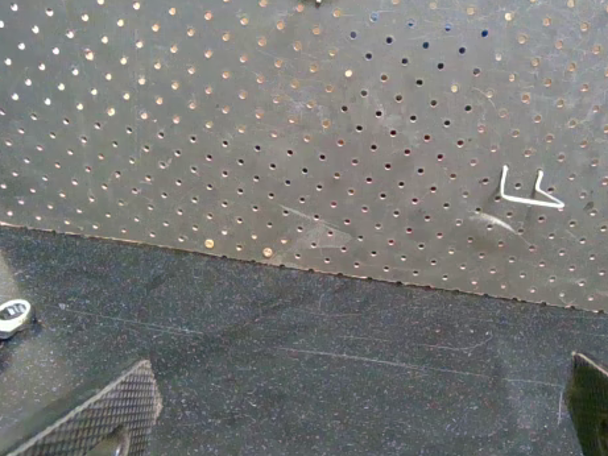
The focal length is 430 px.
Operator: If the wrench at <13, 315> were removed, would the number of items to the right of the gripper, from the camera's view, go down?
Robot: no
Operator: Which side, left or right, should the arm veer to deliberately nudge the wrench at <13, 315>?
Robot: left
